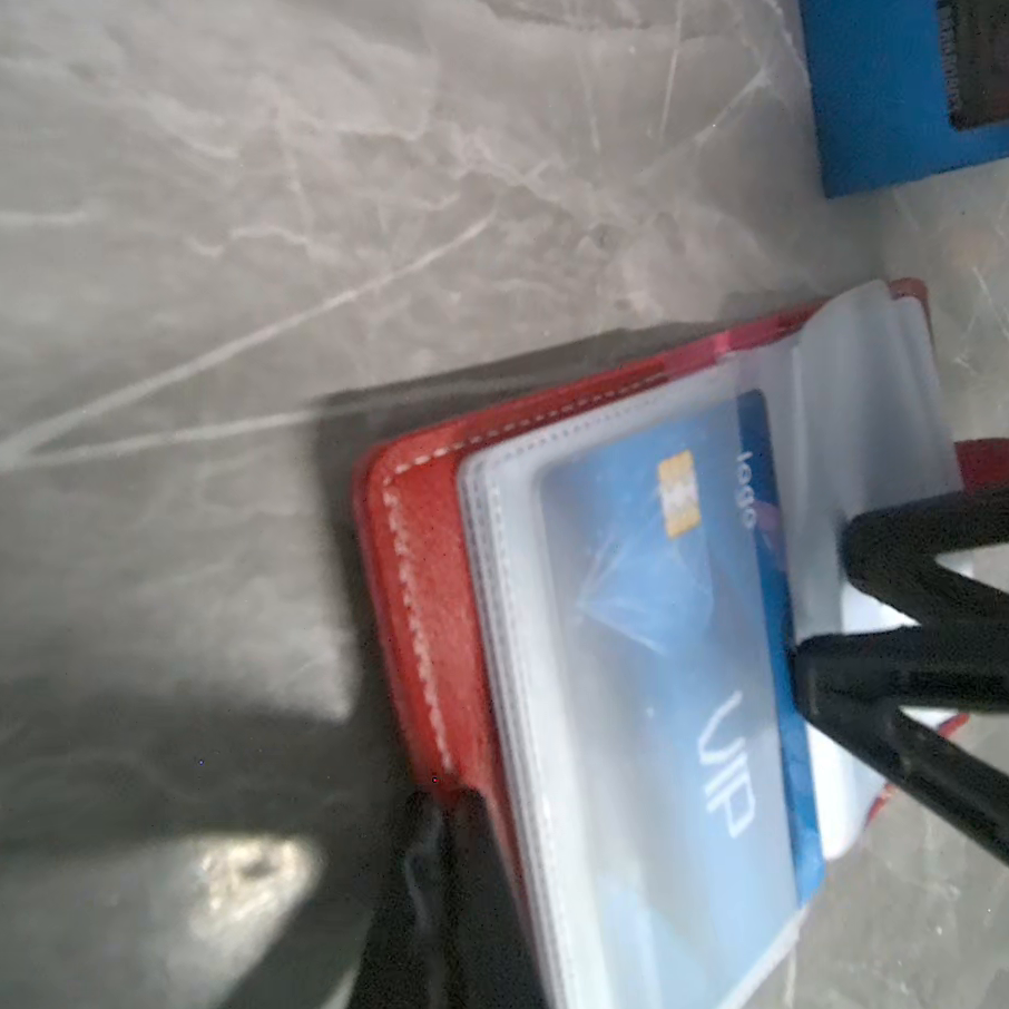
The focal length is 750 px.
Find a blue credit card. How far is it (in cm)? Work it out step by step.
Pixel: (662, 515)
Opposite edges: (649, 428), (726, 994)
Size in the image = √((726 - 649)² + (994 - 428)²) = 571 px
True size ≈ 8.6 cm
Distance = focal length · true size / size in the image = 750 · 8.6 / 571 = 11.3 cm
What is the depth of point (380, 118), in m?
0.092
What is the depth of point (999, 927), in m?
0.205
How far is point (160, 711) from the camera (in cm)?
7.6
